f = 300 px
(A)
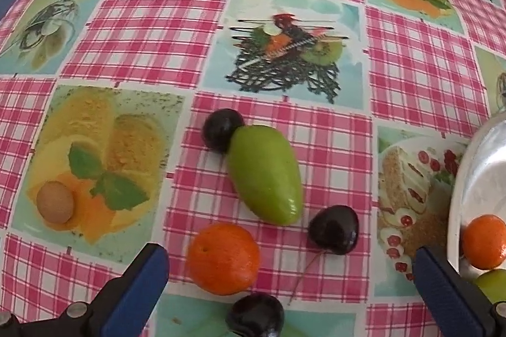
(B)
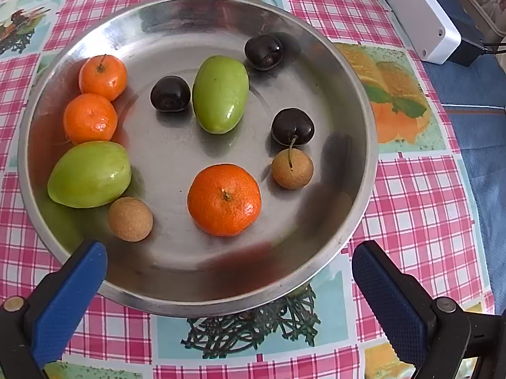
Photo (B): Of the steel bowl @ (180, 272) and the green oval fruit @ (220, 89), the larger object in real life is the steel bowl.
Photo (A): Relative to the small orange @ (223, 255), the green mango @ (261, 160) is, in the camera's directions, 2 centimeters to the right, 4 centimeters up and 2 centimeters forward.
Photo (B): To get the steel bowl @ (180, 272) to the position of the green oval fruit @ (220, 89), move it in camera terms 2 centimeters to the right, 11 centimeters up and 2 centimeters forward.
